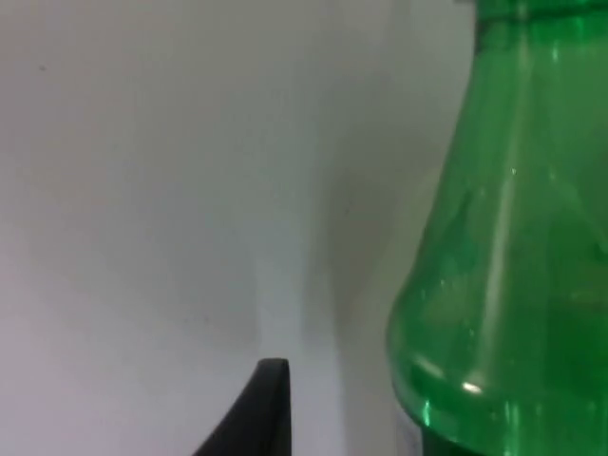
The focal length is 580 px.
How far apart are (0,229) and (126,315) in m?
0.033

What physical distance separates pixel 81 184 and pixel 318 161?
5.2 cm

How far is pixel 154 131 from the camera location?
0.411 feet

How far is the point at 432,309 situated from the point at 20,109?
0.102 metres

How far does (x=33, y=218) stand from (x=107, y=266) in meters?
0.018

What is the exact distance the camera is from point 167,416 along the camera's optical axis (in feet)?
0.464

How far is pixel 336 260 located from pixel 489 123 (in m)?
0.046

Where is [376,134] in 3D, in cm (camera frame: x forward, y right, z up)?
(12.9, 1.5, 2.3)

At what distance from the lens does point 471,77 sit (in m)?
0.128

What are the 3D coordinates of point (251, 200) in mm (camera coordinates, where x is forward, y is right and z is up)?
(130, -13, 8)

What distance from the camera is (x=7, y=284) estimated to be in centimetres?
13.1

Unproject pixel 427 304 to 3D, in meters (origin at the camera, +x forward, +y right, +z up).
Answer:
(0.142, 0.029, -0.016)

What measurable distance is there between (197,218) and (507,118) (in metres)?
0.073

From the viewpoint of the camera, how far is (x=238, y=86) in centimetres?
12.4

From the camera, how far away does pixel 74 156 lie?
12.5 centimetres

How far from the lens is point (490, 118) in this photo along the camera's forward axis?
0.429 ft

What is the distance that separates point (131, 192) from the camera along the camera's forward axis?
0.420 ft

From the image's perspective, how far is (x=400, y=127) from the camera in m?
0.129

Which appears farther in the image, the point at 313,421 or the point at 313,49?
the point at 313,421
